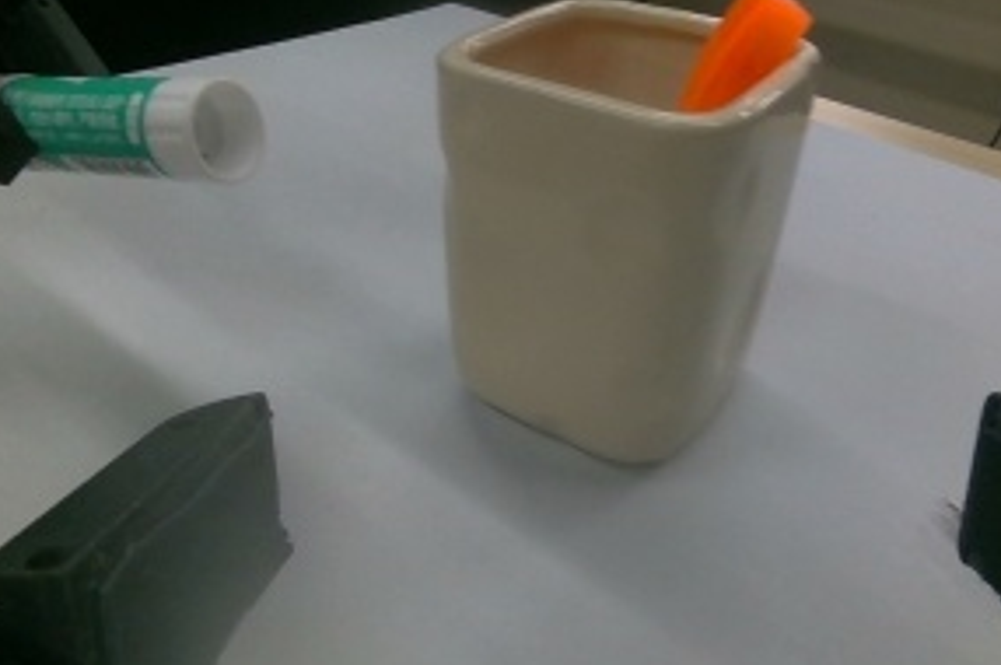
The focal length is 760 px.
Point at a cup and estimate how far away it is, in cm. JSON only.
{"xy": [614, 218], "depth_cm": 17.1}
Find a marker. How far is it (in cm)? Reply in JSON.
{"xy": [750, 43], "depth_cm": 18.6}
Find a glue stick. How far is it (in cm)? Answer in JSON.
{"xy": [131, 124], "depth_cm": 18.0}
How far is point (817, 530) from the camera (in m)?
0.209
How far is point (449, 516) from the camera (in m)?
0.210
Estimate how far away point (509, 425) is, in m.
0.238
